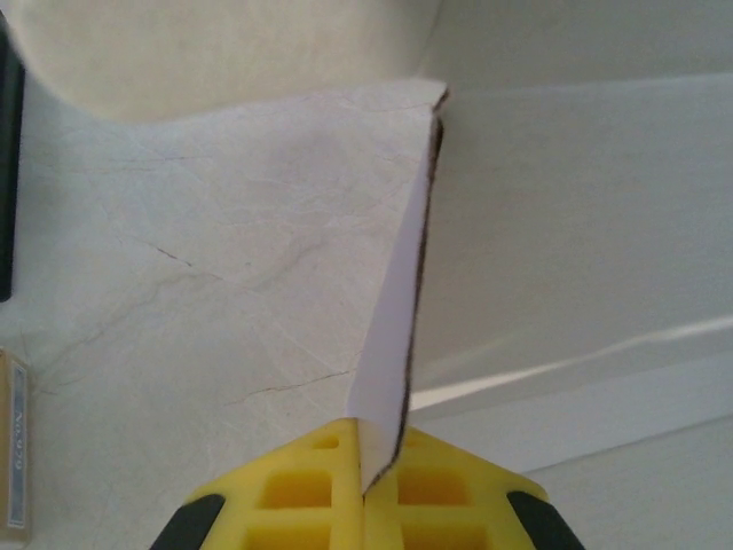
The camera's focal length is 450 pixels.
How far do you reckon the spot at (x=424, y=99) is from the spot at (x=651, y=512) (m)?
Estimated: 0.239 m.

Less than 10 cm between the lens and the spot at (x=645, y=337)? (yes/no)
No

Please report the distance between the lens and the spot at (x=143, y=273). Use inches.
7.4 in, roughly.

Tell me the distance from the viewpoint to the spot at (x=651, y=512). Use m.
I'd estimate 0.166 m.

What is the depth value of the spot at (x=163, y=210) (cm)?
Approximately 20.6 cm.

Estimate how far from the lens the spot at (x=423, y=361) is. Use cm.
I'd say 19.1 cm.

